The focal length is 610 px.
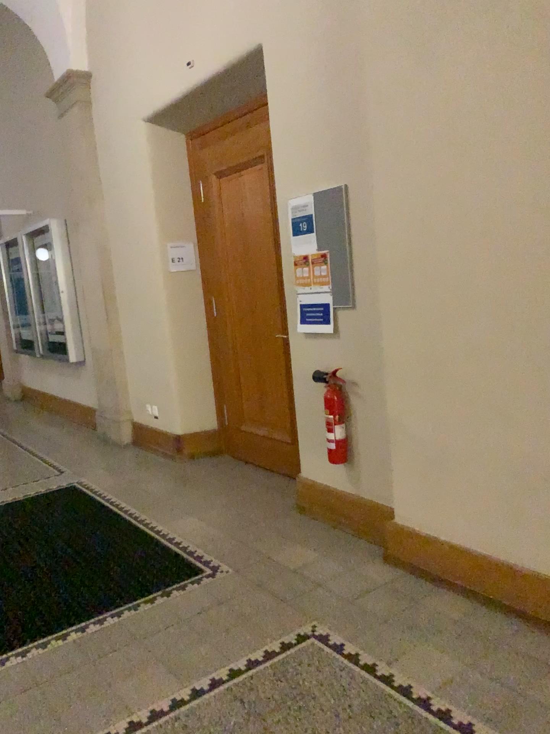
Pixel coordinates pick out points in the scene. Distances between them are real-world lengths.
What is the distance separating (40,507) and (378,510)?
232 centimetres

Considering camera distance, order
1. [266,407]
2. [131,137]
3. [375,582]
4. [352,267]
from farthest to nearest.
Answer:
[131,137], [266,407], [352,267], [375,582]

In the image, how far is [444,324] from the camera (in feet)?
8.22

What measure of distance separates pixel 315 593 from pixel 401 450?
74 centimetres

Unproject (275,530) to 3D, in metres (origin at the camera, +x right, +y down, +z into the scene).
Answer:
(0.01, 0.96, 3.43)

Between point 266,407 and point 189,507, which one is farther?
point 266,407

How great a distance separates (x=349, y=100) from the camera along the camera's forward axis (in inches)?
113

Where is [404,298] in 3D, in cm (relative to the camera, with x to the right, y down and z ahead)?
(56, -26, 265)

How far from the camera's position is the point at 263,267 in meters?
4.19

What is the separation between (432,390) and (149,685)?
1585 millimetres

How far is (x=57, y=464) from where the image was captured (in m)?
4.98

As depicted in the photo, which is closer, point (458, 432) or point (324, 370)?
point (458, 432)

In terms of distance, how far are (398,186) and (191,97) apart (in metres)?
2.12

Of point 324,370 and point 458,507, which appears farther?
point 324,370

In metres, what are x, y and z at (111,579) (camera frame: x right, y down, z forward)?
(-0.80, 1.08, 3.00)

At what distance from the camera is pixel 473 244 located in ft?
7.63

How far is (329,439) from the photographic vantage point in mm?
3359

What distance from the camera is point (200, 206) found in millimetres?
4812

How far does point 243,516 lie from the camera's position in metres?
3.68

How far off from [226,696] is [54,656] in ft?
2.51

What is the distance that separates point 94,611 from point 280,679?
3.27 ft

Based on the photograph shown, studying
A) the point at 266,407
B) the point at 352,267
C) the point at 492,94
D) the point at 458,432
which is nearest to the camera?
the point at 492,94

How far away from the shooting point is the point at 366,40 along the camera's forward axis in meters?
2.64
